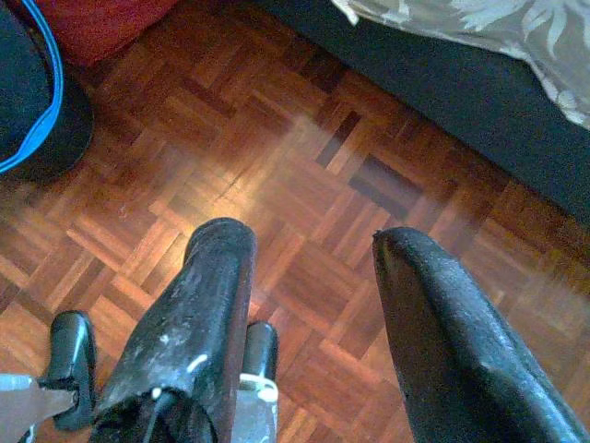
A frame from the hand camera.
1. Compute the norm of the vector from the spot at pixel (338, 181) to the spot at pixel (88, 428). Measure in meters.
About 0.594 m.
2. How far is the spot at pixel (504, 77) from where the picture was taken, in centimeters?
About 47.1 cm.
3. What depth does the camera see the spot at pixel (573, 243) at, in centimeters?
About 70.7 cm.
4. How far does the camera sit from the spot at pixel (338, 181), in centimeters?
About 70.5 cm.
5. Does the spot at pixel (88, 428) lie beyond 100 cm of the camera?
No.
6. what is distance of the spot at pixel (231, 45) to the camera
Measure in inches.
About 28.6 in.
